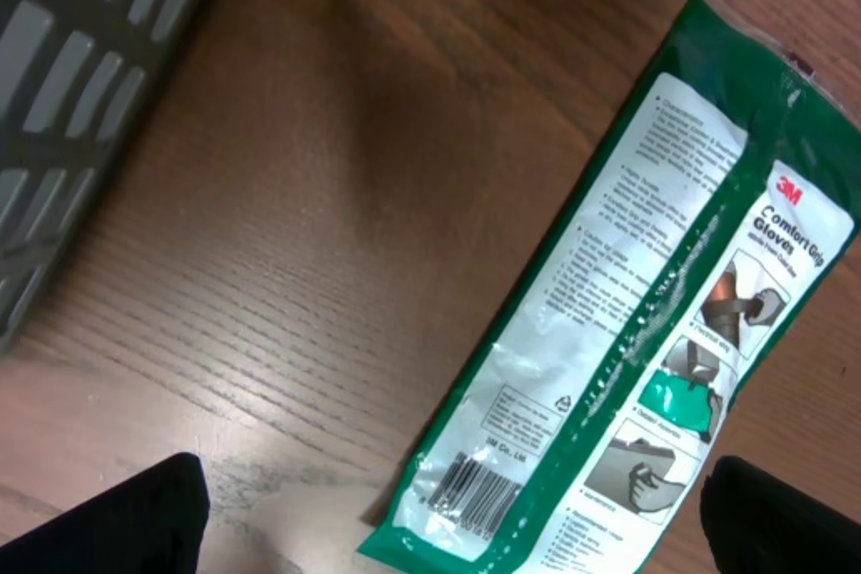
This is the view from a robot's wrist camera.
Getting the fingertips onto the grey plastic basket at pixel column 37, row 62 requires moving 0.087 m left, 0.066 m up and 0.052 m forward.
